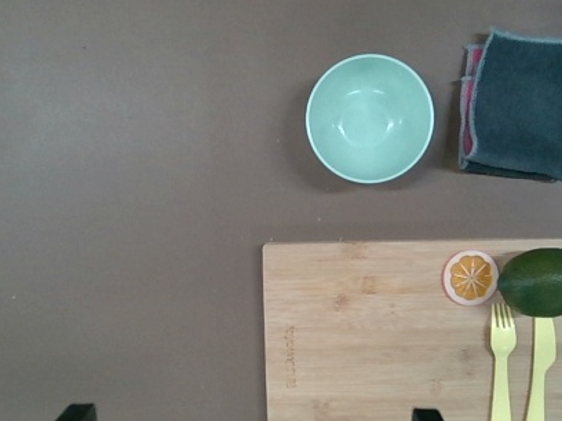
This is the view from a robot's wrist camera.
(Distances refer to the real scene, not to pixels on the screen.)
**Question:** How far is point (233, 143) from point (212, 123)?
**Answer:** 0.031 m.

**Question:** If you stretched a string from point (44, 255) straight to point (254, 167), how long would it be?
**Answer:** 0.250 m.

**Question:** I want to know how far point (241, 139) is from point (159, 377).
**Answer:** 0.277 m.

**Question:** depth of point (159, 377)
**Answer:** 0.588 m.

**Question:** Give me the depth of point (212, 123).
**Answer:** 0.564 m.

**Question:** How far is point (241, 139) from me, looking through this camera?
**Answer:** 0.564 m.

